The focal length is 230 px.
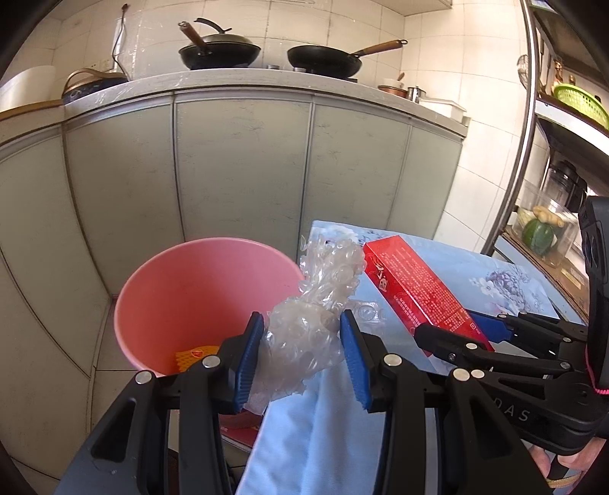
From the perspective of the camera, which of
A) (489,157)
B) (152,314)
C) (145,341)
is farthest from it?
(489,157)

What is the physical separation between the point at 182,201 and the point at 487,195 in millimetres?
1188

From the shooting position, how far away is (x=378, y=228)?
94.9cm

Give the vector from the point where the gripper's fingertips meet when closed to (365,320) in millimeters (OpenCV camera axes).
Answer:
(37, 2, 2)

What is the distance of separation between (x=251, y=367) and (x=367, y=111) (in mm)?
787

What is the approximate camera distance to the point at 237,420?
261 millimetres

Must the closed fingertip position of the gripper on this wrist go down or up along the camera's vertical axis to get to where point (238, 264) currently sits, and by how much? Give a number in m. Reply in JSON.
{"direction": "up", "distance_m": 0.027}

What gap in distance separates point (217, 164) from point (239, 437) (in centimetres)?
65.2

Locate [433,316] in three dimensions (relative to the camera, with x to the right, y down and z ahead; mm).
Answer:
(90, 40, 140)

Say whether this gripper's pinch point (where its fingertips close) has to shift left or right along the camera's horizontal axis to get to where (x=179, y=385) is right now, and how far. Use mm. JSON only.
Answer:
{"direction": "left", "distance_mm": 45}

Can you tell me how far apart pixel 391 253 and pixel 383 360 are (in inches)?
4.82

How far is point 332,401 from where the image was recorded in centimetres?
16.0

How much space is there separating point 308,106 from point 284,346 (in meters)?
0.677

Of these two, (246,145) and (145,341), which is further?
(246,145)

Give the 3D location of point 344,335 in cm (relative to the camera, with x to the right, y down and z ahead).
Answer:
(2.0, 3.6, 10.5)

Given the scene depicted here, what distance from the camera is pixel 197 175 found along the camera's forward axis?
1.944ft

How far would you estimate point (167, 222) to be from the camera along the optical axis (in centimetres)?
63.7

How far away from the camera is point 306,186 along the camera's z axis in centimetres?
73.3

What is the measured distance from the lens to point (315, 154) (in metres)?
0.676

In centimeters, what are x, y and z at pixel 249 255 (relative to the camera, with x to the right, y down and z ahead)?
(-7.3, -0.4, 32.0)

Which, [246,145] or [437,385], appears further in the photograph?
[246,145]

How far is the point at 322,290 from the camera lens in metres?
0.119

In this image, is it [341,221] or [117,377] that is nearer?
[117,377]

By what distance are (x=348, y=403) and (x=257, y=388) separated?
0.101 metres

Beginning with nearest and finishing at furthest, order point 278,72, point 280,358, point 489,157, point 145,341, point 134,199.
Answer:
point 280,358, point 145,341, point 278,72, point 134,199, point 489,157

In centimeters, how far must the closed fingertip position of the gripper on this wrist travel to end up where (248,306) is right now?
25.0

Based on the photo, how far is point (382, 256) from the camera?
0.589 feet
